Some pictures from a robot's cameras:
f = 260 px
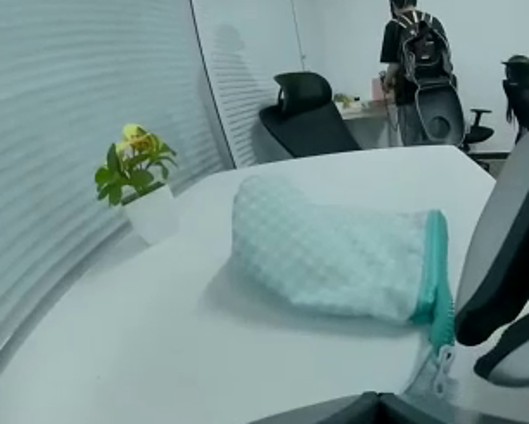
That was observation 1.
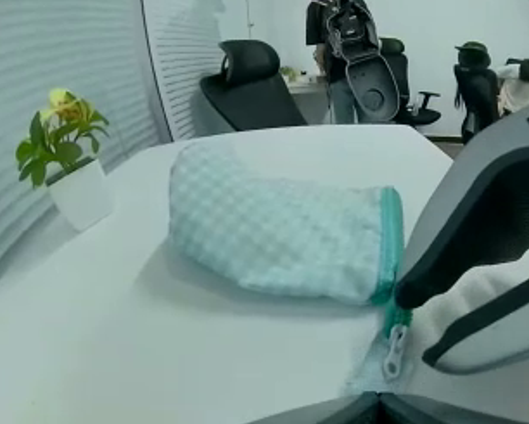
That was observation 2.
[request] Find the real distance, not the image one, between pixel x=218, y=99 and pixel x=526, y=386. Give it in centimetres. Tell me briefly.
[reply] Best guess: 104.9 cm.
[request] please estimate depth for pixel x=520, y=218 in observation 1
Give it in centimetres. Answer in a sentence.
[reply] It's about 6.3 cm away.
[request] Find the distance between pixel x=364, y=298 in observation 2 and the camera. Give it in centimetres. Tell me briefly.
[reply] About 14.1 cm from the camera.
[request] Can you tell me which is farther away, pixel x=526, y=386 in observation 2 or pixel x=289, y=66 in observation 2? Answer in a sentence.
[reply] I think pixel x=289, y=66 in observation 2.
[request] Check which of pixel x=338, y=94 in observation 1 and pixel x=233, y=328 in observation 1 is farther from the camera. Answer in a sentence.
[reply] Pixel x=338, y=94 in observation 1 is farther.
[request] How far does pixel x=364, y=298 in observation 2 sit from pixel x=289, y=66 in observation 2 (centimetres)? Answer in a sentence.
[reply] I'd say 280.8 cm.
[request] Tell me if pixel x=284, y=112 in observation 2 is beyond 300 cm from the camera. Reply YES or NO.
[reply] NO
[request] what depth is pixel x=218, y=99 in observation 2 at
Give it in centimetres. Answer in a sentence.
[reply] It's roughly 95.2 cm from the lens.
